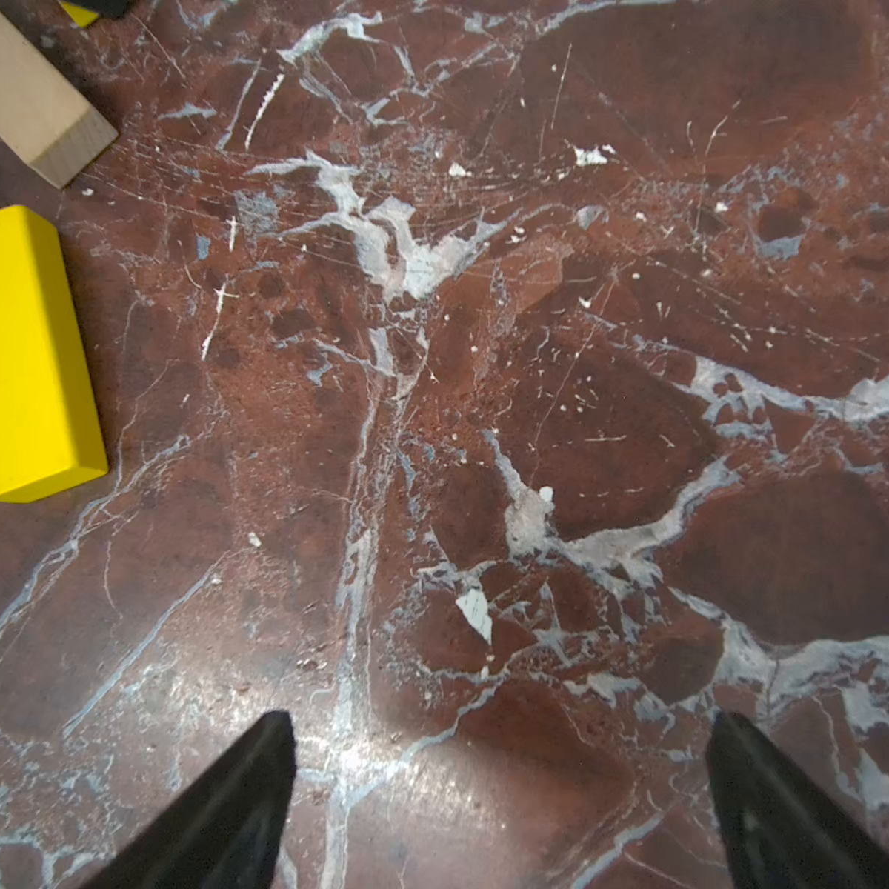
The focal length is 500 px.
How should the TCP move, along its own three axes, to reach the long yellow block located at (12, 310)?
Approximately 0.164 meters left, 0.051 meters up and 0.104 meters forward.

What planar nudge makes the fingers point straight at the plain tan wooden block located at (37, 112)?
Shift it 0.167 meters left and 0.108 meters up.

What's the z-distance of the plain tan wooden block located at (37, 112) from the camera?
It's roughly 0.178 meters from the lens.

